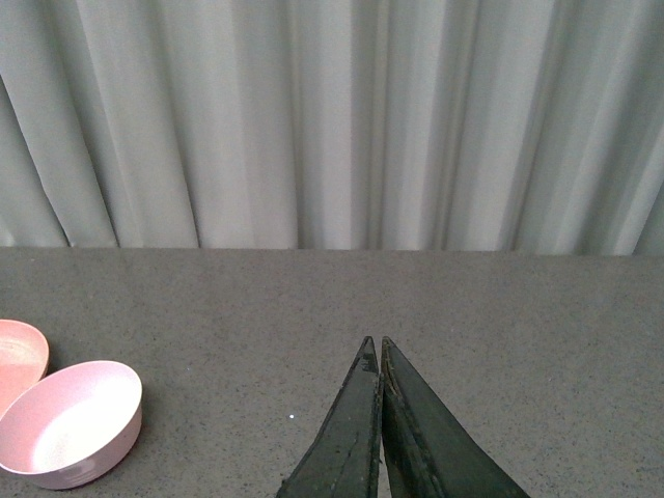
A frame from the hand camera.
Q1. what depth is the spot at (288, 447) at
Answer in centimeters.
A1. 39.4

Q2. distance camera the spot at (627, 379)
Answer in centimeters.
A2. 46.7

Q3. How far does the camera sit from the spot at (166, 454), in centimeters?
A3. 38.8

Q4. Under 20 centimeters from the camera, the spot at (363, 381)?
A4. Yes

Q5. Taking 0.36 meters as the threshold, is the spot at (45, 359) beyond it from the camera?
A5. Yes

